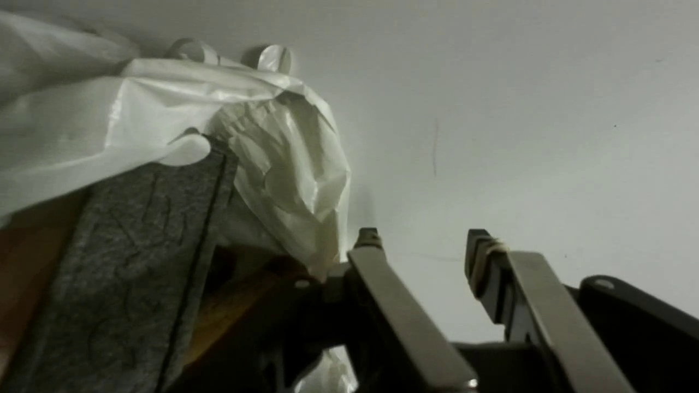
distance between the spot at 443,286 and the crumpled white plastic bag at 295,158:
4 inches
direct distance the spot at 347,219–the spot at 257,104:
3 inches
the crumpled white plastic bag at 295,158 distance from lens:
7 inches
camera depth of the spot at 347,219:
8 inches
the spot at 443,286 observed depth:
8 inches
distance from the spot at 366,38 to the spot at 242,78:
3 inches
